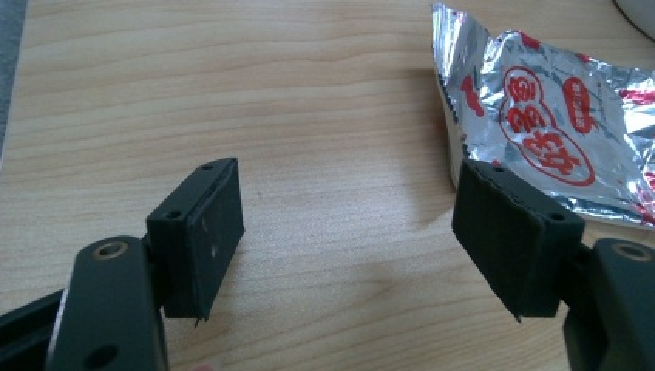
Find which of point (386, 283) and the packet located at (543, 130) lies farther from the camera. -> the packet located at (543, 130)
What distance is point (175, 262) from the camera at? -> about 6.9 cm
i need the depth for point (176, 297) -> about 7.2 cm
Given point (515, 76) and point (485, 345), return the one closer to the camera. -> point (485, 345)
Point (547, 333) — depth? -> about 12.3 cm
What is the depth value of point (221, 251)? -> about 8.5 cm
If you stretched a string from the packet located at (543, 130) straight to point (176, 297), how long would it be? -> about 18.1 cm
